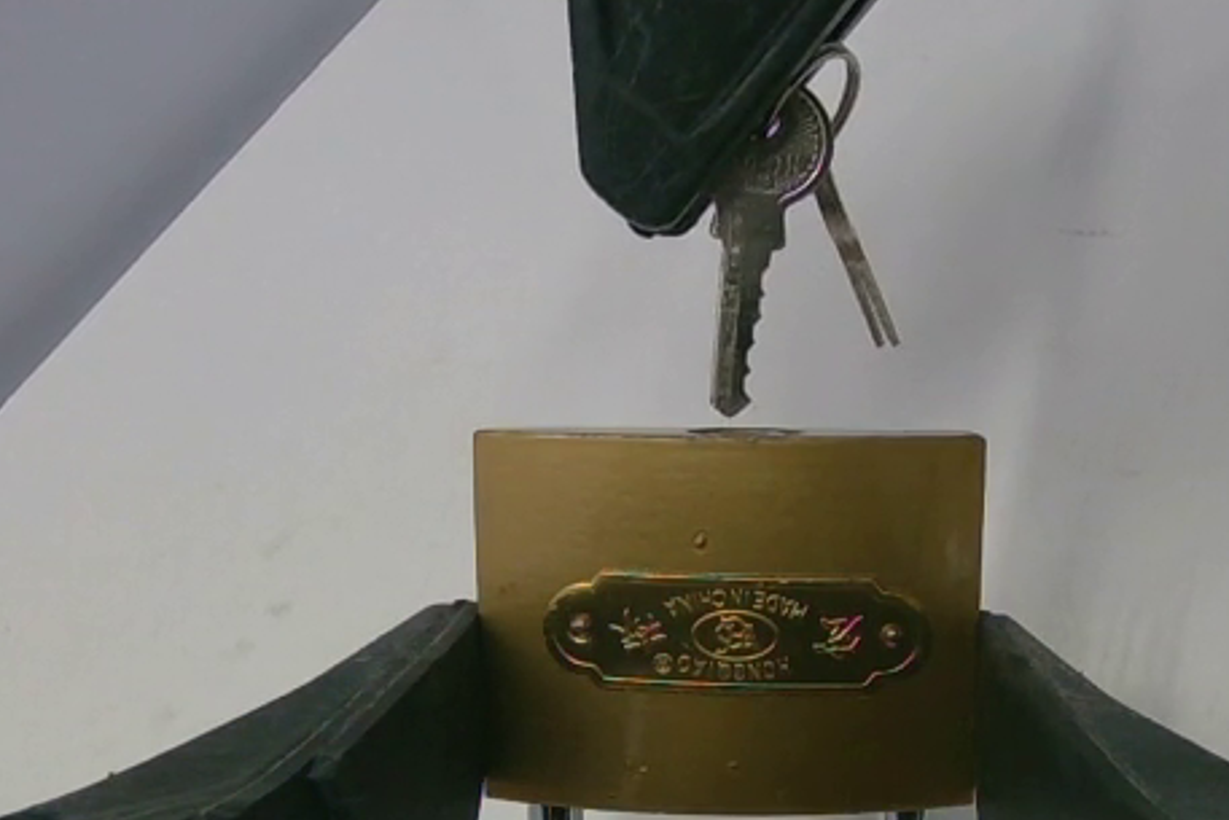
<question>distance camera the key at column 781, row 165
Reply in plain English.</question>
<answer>From the lens, the key at column 781, row 165 is about 13.8 centimetres away.</answer>
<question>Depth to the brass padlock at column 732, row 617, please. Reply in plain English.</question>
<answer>The estimated depth of the brass padlock at column 732, row 617 from the camera is 13.6 centimetres.</answer>
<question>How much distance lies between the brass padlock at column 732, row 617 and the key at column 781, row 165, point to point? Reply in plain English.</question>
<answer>The 3D distance between the brass padlock at column 732, row 617 and the key at column 781, row 165 comes to 6.0 centimetres.</answer>
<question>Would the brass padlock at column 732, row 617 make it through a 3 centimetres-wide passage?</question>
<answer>No.</answer>
